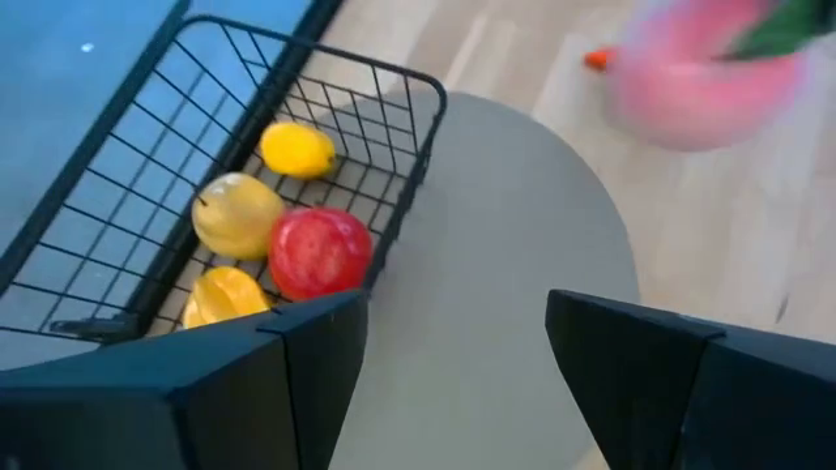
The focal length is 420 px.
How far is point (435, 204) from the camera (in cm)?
38.9
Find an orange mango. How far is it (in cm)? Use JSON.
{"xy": [225, 299], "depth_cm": 33.8}
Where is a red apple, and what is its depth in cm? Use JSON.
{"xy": [320, 251], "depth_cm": 31.4}
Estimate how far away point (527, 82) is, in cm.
41.6
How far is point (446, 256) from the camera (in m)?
0.372
